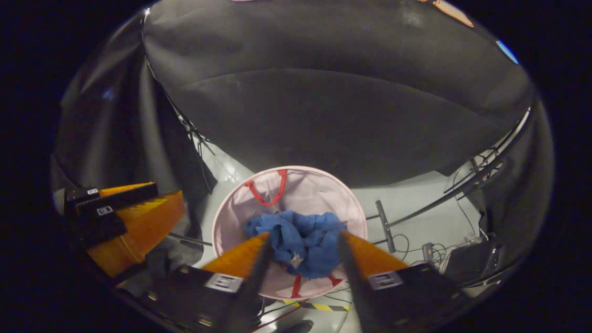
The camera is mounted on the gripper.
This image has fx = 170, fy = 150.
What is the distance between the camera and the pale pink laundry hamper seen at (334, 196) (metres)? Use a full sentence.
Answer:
In this image, the depth of the pale pink laundry hamper seen at (334, 196) is roughly 0.494 m.
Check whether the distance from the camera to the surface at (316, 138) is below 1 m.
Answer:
yes
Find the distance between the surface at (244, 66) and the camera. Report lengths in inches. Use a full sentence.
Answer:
The camera is separated from the surface at (244, 66) by 14.3 in.
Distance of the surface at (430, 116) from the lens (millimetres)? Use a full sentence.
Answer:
The surface at (430, 116) sits 375 mm from the camera.
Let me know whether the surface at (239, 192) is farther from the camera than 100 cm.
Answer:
no
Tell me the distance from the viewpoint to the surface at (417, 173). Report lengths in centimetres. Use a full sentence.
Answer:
The surface at (417, 173) has a depth from the camera of 67.1 cm.
